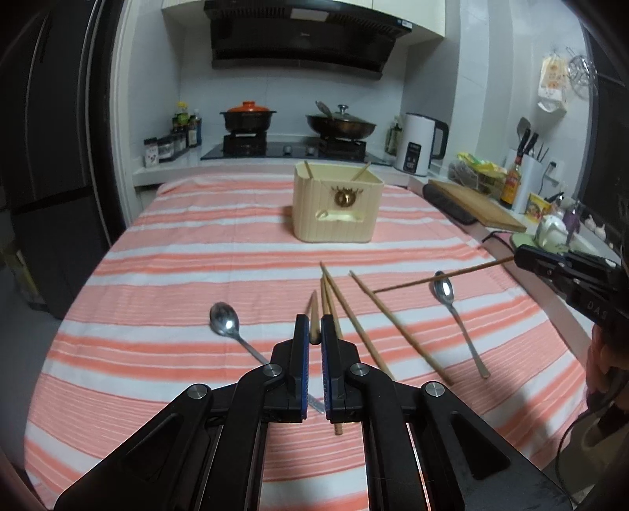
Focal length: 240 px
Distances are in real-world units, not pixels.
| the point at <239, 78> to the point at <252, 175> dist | 76 centimeters |
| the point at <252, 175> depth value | 72 centimeters |
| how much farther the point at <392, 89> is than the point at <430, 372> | 86 centimeters |
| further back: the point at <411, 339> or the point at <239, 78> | The point at <239, 78> |
